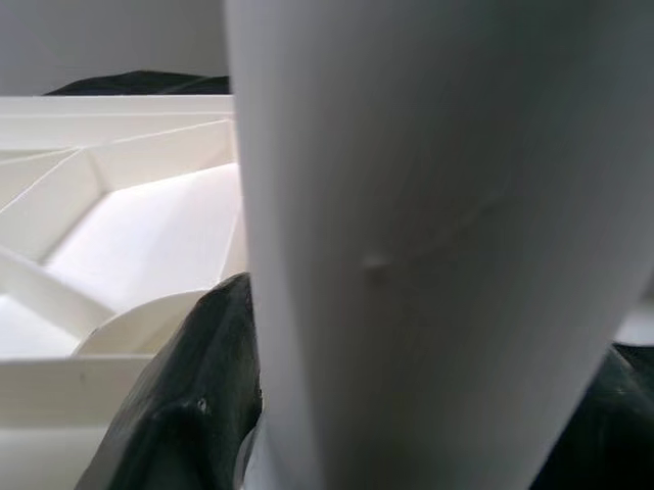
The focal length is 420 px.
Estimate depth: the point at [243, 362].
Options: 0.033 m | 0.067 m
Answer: 0.067 m
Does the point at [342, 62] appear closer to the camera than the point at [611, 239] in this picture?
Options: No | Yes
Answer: Yes
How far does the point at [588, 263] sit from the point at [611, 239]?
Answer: 0.006 m
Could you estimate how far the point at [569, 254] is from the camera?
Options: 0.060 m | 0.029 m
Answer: 0.060 m
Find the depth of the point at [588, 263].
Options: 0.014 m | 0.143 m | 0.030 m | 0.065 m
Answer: 0.065 m
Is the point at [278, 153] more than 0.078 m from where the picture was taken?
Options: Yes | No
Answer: No
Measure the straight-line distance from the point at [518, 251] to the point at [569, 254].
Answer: 0.012 m
